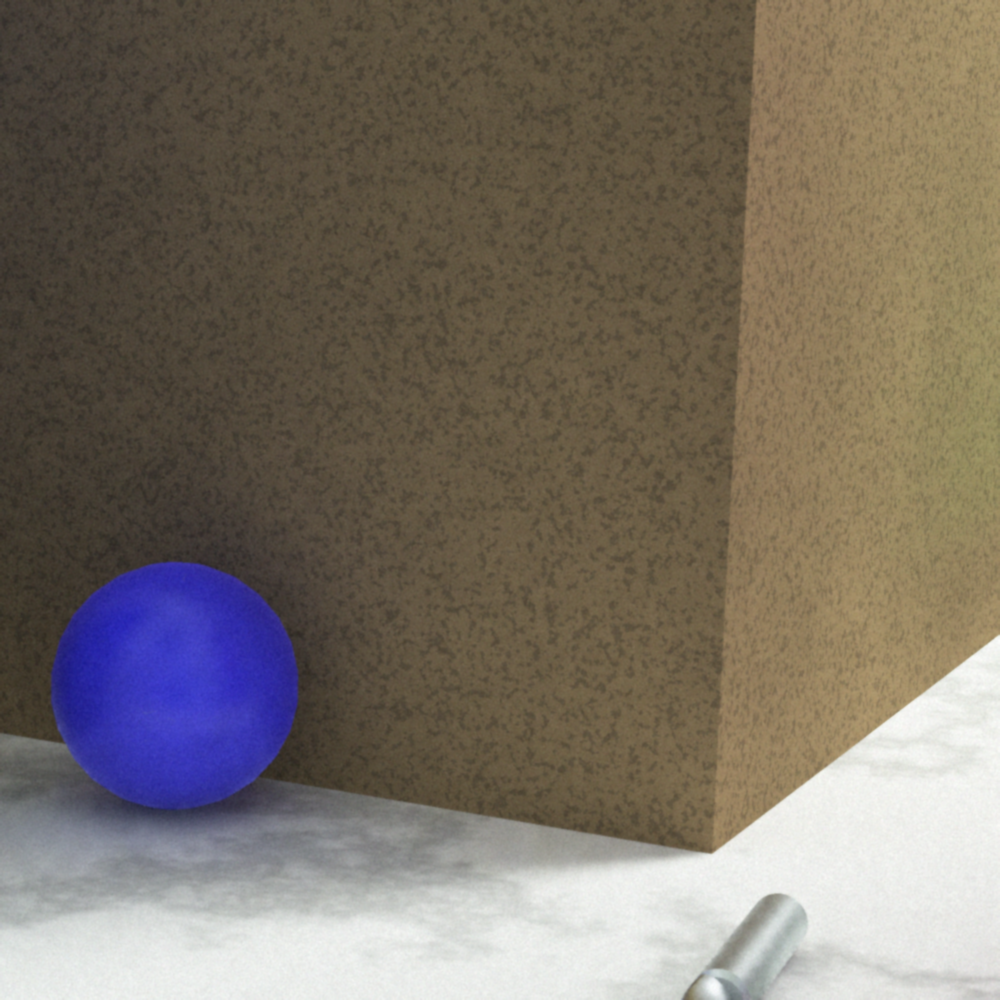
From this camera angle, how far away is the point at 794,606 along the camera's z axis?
1.622 ft

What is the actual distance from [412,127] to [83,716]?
0.375 ft

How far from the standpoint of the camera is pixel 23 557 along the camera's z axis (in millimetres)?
518

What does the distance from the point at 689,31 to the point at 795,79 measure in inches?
1.00

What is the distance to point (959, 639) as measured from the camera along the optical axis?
60.5cm

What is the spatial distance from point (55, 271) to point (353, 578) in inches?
3.16

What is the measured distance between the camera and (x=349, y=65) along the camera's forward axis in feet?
1.554

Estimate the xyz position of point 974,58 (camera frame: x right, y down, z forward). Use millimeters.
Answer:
(97, -90, 565)

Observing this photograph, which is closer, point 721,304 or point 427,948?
point 427,948

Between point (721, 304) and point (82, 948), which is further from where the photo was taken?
point (721, 304)

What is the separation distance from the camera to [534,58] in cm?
45.9

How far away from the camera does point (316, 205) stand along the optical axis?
0.480 m

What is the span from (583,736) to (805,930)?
69 millimetres

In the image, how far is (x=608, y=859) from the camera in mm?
463

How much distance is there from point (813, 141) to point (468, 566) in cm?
9.5

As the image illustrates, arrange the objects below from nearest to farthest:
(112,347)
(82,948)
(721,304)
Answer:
1. (82,948)
2. (721,304)
3. (112,347)

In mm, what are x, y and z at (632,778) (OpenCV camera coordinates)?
(23, 48, 472)

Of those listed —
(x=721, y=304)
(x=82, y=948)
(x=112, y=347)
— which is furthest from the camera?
(x=112, y=347)

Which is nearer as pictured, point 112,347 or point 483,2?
point 483,2

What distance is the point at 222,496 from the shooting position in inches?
19.58

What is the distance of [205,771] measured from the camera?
466 millimetres

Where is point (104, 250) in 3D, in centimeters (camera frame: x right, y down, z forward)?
(-7.2, -4.5, 50.0)

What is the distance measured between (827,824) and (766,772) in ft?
0.046
